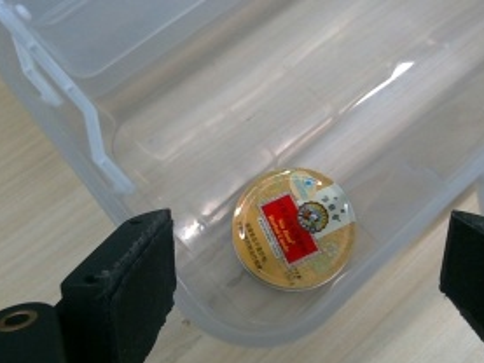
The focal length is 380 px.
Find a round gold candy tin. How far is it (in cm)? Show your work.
Position in the image: (292, 219)
Edges: (233, 230), (353, 230)
Span in the image = 353 − 233 = 120 px
Actual span ≈ 6.8 cm
Depth = focal length × actual span ÷ span in the image = 380 × 6.8 ÷ 120 = 21.5 cm
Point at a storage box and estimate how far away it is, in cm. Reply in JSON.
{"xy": [418, 98], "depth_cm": 26.4}
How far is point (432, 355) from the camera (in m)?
0.22
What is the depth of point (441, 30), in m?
0.28
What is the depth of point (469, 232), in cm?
8.9
